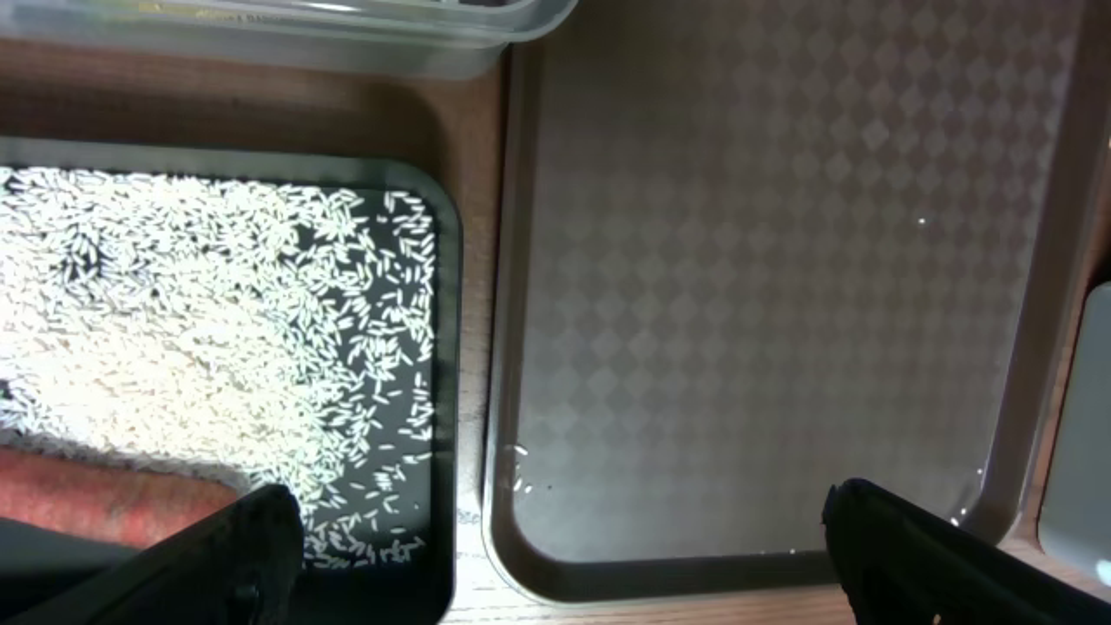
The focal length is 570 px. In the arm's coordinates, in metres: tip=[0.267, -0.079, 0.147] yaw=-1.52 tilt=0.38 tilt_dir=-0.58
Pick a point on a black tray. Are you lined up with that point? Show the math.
Black tray: pixel (394, 592)
Where the gripper would land: (476, 337)
Offset right in the picture: about -0.038 m
Offset up in the picture: about -0.113 m
Picture right, in the arm's axes = (cos(yaw), sin(yaw)) = (cos(-1.52), sin(-1.52)) = (0.051, -0.999)
Picture up, in the arm's axes = (-sin(yaw), cos(yaw)) = (0.999, 0.051)
Move = offset right * picture right + offset up * picture up = -0.038 * (0.051, -0.999) + (-0.113) * (0.999, 0.051) = (-0.115, 0.032) m
Goal = tip + move = (0.267, -0.079) + (-0.115, 0.032) = (0.152, -0.047) m
Distance to move = sqrt((-0.115)^2 + 0.032^2) = 0.119 m
Lined up (within 0.02 m)? 0.119 >= 0.02, so no
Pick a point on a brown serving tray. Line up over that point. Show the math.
Brown serving tray: pixel (801, 167)
Where the gripper would land: (476, 337)
Offset right in the picture: about 0.151 m
Offset up in the picture: about 0.076 m
Picture right, in the arm's axes = (cos(yaw), sin(yaw)) = (cos(-1.52), sin(-1.52)) = (0.051, -0.999)
Picture up, in the arm's axes = (-sin(yaw), cos(yaw)) = (0.999, 0.051)
Move = offset right * picture right + offset up * picture up = 0.151 * (0.051, -0.999) + 0.076 * (0.999, 0.051) = (0.084, -0.147) m
Goal = tip + move = (0.267, -0.079) + (0.084, -0.147) = (0.351, -0.226) m
Distance to move = sqrt(0.084^2 + (-0.147)^2) = 0.169 m
Lined up already (within 0.02 m)? 0.169 >= 0.02, so no
